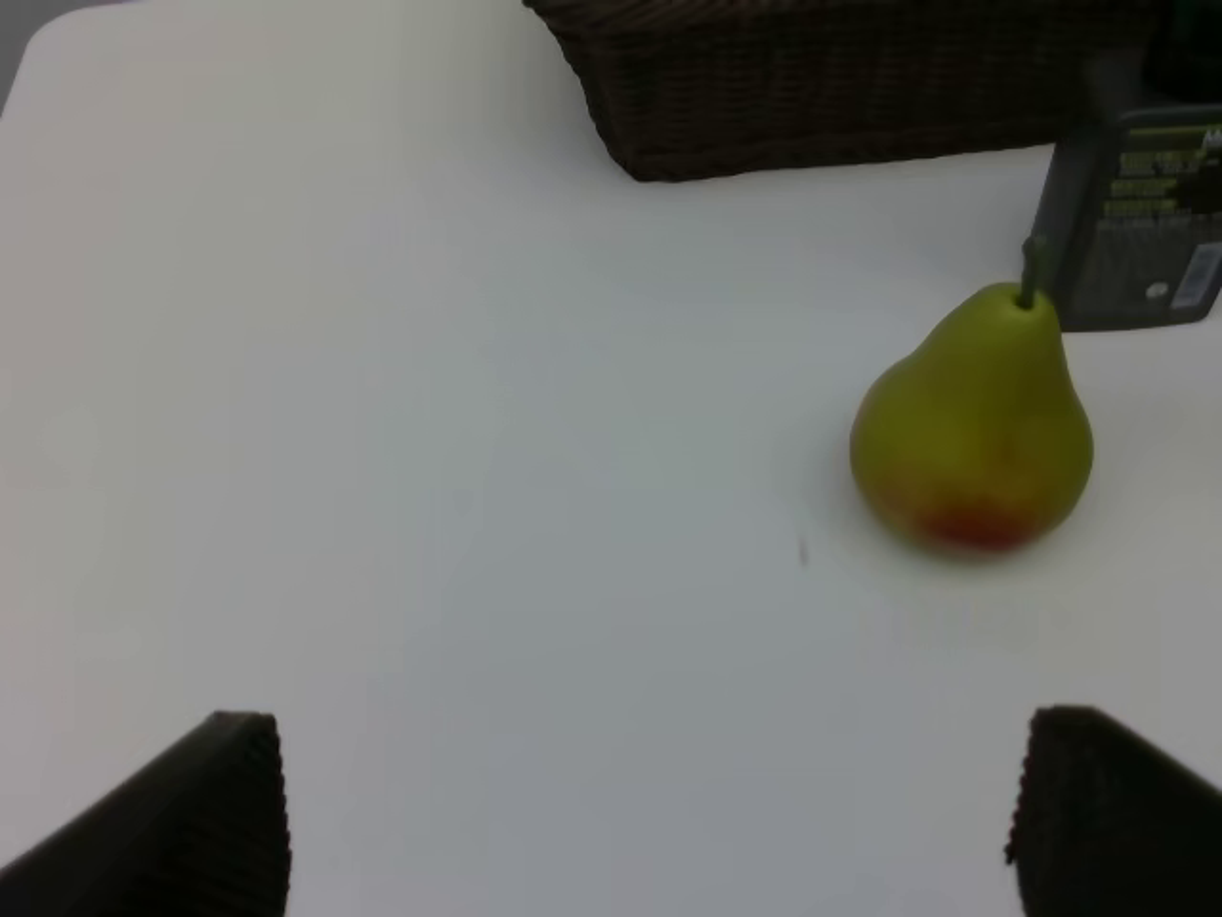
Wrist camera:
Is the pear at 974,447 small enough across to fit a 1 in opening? no
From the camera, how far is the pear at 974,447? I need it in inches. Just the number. 13.0
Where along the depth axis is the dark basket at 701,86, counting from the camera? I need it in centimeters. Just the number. 45.3
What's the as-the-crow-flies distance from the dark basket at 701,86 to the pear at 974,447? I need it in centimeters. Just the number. 19.9
